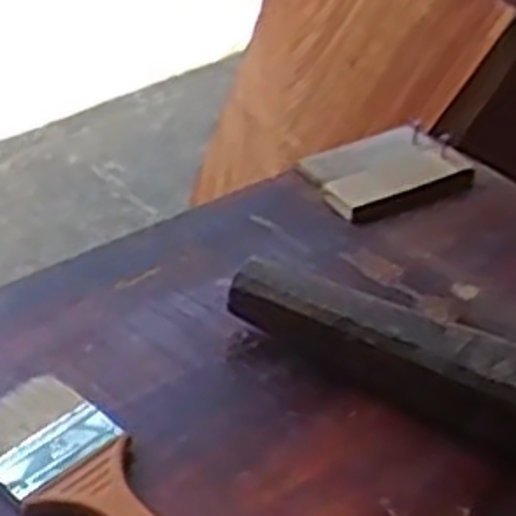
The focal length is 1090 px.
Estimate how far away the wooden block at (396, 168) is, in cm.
73.5
